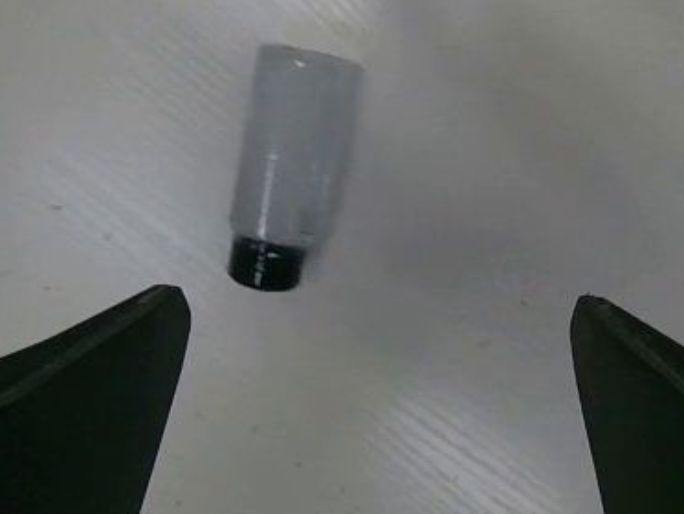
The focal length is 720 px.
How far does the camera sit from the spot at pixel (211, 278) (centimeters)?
~31.2 cm
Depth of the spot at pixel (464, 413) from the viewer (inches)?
~12.8 in
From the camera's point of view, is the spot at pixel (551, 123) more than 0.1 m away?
yes
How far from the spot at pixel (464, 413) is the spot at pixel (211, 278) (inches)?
~5.0 in
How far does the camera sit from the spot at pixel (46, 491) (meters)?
~0.098 m
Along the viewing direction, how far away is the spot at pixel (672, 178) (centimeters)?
~28.2 cm
